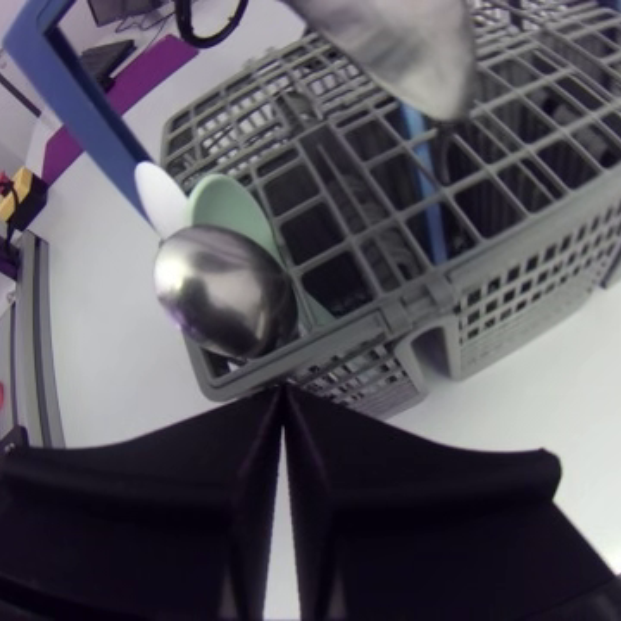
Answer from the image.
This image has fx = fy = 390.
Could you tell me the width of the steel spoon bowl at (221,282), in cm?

~3.8 centimetres

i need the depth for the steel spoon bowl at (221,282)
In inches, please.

~3.5 inches

